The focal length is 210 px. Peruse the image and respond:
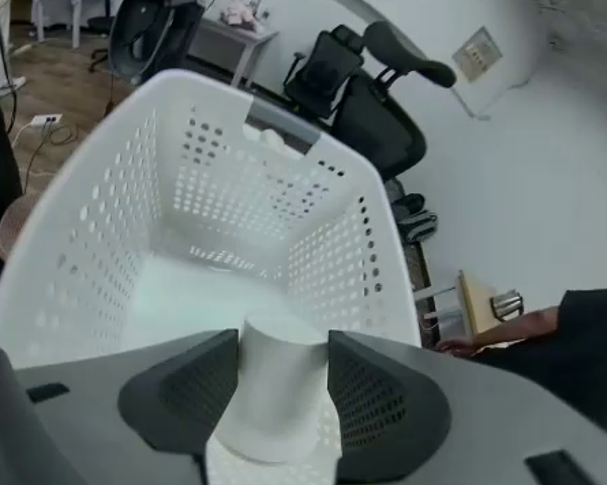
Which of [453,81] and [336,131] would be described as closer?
[453,81]

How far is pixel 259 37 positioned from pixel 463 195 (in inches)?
99.27

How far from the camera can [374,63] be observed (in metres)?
1.739

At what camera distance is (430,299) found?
6.928ft

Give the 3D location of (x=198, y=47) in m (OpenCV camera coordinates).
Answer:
(-1.143, -2.197, 1.565)

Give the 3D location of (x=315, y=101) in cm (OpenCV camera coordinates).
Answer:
(13.8, -134.5, 172.3)

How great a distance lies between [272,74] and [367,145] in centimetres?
196.6

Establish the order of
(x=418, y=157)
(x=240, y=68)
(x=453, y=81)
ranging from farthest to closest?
(x=240, y=68)
(x=418, y=157)
(x=453, y=81)

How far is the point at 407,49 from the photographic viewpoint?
1.414 ft

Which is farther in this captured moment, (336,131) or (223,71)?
(223,71)

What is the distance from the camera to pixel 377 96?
0.627 metres

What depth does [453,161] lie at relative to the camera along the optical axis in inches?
88.61

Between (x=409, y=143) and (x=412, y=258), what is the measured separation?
1.976m

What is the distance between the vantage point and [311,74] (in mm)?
1675

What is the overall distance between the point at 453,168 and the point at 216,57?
3.152 m

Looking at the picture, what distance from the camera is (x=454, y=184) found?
2.182m

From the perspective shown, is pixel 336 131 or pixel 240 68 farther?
pixel 240 68

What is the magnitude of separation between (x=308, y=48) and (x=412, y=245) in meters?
2.546

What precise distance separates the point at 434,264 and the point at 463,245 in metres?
0.383

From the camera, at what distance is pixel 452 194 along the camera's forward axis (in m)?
2.196

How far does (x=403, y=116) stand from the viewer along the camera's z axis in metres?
0.606

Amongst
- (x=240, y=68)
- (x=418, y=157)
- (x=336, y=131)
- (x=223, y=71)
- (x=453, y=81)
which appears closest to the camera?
(x=453, y=81)

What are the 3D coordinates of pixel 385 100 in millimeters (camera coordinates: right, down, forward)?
(300, -498, 617)
